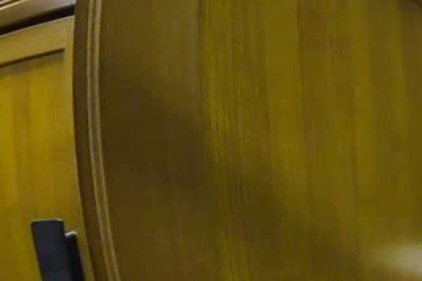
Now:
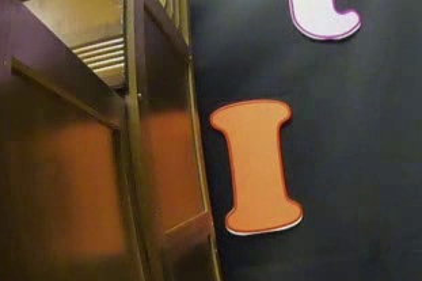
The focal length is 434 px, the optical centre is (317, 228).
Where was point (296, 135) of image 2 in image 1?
out of view
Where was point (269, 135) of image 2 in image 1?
out of view
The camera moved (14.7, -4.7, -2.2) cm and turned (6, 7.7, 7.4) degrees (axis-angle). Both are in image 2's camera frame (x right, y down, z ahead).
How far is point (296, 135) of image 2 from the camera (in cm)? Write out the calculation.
Match in image 1: out of view, so can't triangulate
Depth by eye ~ 79.9 cm
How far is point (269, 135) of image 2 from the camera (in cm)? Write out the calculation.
Match in image 1: out of view, so can't triangulate
Depth by eye ~ 73.2 cm
